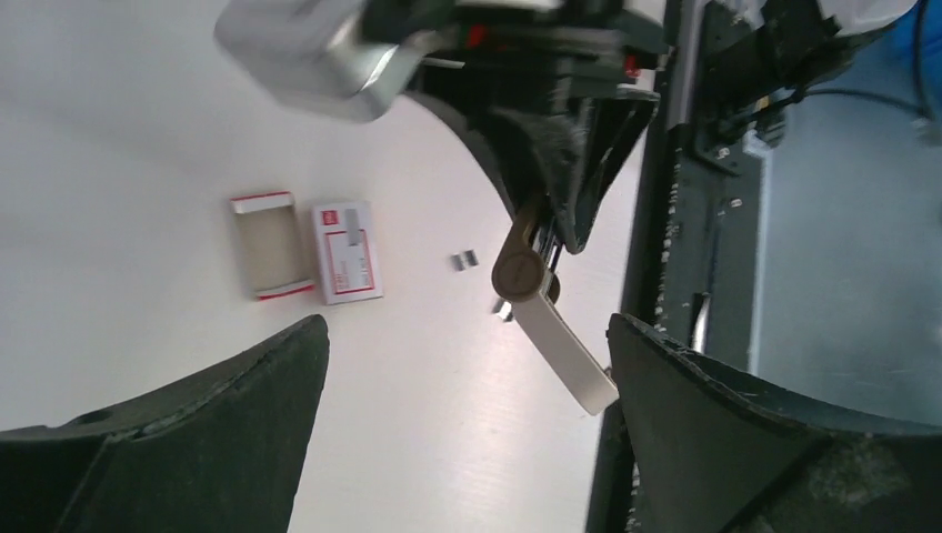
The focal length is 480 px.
the red-and-white box seen at 344,233 side relative to gripper (left/right) = left
fingertip plane to the red-and-white box seen at 344,233 = 14.5 centimetres
